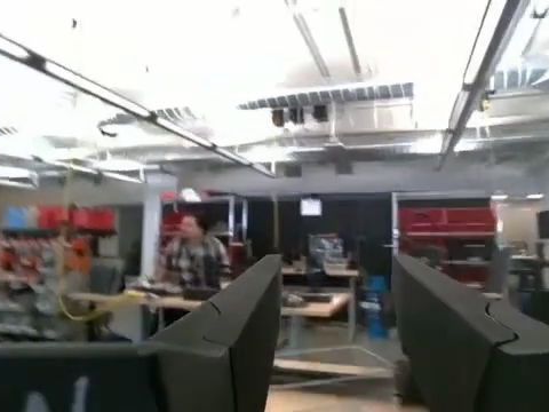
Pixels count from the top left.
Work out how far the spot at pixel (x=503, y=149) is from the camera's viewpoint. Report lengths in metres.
4.33 metres
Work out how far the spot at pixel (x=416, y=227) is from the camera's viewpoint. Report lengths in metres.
4.19 metres
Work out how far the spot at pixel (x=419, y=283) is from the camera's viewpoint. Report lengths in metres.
0.08 metres
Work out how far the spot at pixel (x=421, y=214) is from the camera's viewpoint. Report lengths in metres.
4.23 metres
